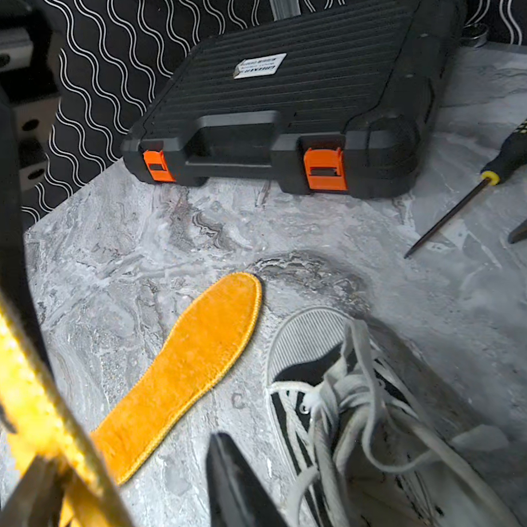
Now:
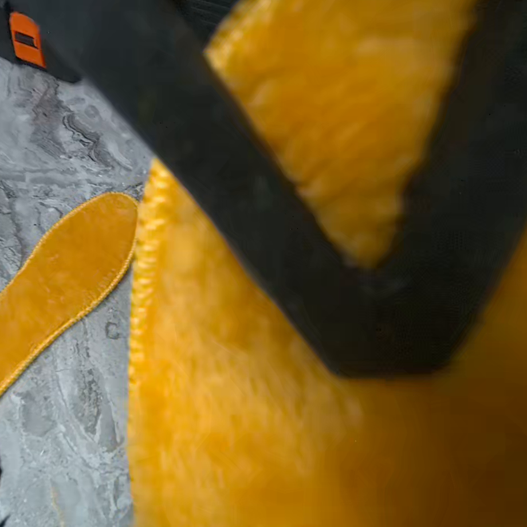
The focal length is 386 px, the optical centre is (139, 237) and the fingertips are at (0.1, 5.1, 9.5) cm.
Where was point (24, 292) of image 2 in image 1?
[163, 369]
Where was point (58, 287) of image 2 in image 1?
[188, 363]
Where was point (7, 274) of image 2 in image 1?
[152, 355]
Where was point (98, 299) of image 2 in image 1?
[222, 371]
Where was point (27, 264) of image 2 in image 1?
[166, 345]
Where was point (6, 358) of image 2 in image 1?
[150, 425]
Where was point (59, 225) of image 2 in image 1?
[189, 309]
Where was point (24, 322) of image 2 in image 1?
[163, 394]
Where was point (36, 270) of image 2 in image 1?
[172, 350]
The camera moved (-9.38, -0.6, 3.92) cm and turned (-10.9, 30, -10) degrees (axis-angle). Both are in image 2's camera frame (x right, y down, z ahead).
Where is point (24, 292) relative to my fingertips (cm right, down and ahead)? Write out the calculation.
In image 1: (163, 369)
Lens distortion: small
With the camera's turn undone = (163, 369) rotated by (10.9, -30, 10) degrees = (-68, 285)
Shift in x = -68 - 24 = -92 px
Pixels from centre = -68 - 139 = -207 px
Depth = (focal length * move right - pixels from centre * move ahead) / shift = (386 * (-9.38) - (-207) * 3.92) / (-92) = (-3620.68 - (-811.44)) / (-92) = -2809.24 / (-92) = 30.5 cm
Right of the camera: about -9.0 cm
Down from the camera: about 4.1 cm
From the fingertips = (right, down, depth) - fingertips = (-9.0, 4.1, 30.5) - (0.1, 5.1, 9.5) = (-9.1, -1.0, 21.0) cm
If I closed now, would that point be between the fingertips? no
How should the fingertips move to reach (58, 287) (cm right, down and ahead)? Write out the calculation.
In image 1: (188, 363)
Lens distortion: small
With the camera's turn undone = (188, 363) rotated by (10.9, -30, 10) degrees = (-38, 280)
Shift in x = -38 - 58 = -96 px
Pixels from centre = -38 - 139 = -177 px
Depth = (focal length * move right - pixels from centre * move ahead) / shift = (386 * (-9.38) - (-177) * 3.92) / (-96) = (-3620.68 - (-693.84)) / (-96) = -2926.84 / (-96) = 30.5 cm
Right of the camera: about -6.4 cm
Down from the camera: about 3.7 cm
From the fingertips = (right, down, depth) - fingertips = (-6.4, 3.7, 30.5) - (0.1, 5.1, 9.5) = (-6.5, -1.4, 21.0) cm
If I closed now, would that point be between the fingertips? no
